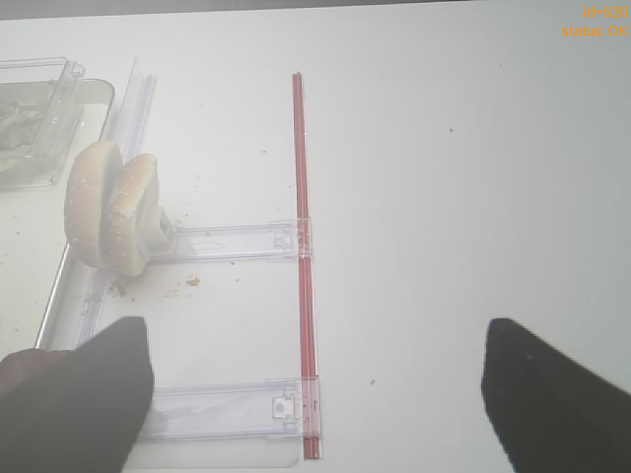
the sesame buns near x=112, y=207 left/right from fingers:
Left: 137 mm
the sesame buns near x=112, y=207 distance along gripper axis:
208 mm
